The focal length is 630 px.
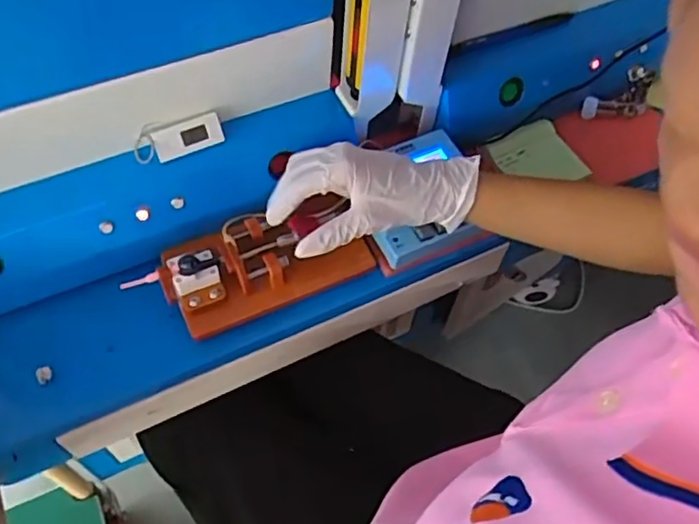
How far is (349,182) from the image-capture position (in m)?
0.486

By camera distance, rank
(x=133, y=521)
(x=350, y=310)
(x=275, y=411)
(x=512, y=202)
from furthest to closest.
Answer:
(x=133, y=521) → (x=275, y=411) → (x=350, y=310) → (x=512, y=202)

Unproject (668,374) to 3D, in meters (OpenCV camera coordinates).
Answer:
(0.121, 0.043, 0.247)

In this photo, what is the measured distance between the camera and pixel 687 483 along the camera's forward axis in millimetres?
158

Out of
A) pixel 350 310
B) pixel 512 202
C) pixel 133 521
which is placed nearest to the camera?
pixel 512 202

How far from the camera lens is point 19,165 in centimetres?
47.4

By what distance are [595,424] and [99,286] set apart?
410mm

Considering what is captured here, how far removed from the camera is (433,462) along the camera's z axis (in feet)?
1.626

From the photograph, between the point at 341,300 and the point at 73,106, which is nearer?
the point at 73,106

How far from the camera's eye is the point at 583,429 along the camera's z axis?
27.0 cm

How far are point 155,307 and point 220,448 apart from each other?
167 millimetres

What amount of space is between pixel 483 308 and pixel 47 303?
763mm

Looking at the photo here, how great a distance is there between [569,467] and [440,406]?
41.1 cm

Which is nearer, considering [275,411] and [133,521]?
[275,411]

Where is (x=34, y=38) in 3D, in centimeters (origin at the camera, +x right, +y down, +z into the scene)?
(-25.3, -17.9, 49.1)

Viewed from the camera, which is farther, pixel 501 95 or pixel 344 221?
pixel 501 95

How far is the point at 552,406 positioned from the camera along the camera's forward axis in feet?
1.019

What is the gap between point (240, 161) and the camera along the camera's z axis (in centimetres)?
52.9

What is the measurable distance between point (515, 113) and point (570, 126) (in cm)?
7.0

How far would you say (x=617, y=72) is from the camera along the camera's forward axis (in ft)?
2.132

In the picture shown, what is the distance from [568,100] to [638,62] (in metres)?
0.076

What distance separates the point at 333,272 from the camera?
0.539 metres

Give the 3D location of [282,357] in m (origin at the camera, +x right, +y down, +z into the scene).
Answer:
(-0.061, 0.087, 0.574)
